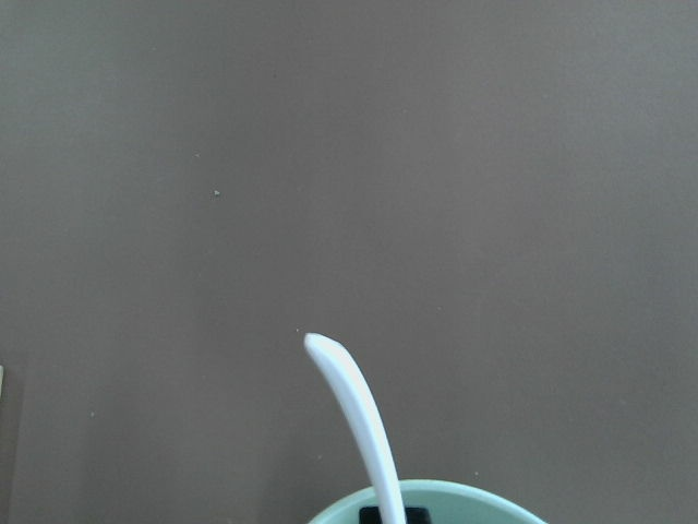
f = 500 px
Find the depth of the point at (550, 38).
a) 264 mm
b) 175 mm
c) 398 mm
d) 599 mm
a
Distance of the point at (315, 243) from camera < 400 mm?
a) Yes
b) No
a
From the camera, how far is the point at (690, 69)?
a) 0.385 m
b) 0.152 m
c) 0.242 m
c
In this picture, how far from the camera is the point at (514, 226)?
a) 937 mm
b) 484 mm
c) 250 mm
c
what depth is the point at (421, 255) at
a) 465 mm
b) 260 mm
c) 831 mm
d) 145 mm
b
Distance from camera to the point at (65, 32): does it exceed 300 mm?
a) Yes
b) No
a
